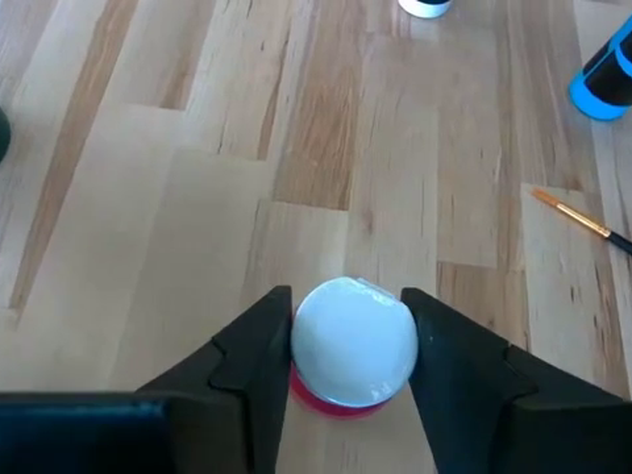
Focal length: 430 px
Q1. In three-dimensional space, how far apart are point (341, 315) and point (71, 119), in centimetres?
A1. That's roughly 19.7 centimetres.

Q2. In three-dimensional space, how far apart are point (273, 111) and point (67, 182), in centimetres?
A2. That's roughly 10.8 centimetres.

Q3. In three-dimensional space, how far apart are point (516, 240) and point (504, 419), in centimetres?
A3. That's roughly 17.0 centimetres.

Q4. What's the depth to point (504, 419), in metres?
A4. About 0.060 metres from the camera.

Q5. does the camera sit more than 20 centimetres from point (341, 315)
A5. No

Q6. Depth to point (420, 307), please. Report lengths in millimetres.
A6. 93 millimetres from the camera.

